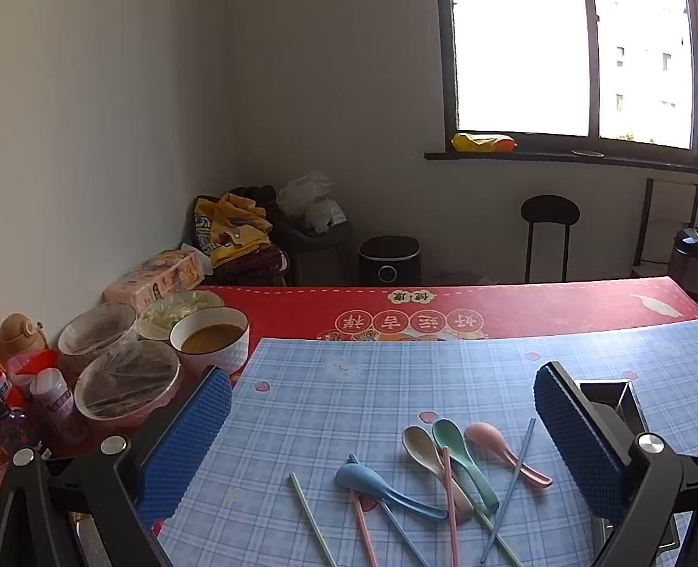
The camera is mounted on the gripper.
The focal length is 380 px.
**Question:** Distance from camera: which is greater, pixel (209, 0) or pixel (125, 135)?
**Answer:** pixel (209, 0)

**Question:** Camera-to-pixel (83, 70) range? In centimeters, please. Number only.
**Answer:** 60.9

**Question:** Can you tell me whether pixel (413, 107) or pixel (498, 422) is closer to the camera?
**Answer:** pixel (498, 422)

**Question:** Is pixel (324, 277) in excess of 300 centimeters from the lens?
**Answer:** no

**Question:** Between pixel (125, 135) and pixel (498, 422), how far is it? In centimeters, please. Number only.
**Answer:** 105.1

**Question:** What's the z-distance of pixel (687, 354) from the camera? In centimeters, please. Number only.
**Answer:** 47.5

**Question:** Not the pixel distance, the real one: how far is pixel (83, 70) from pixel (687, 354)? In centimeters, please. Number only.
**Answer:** 142.1

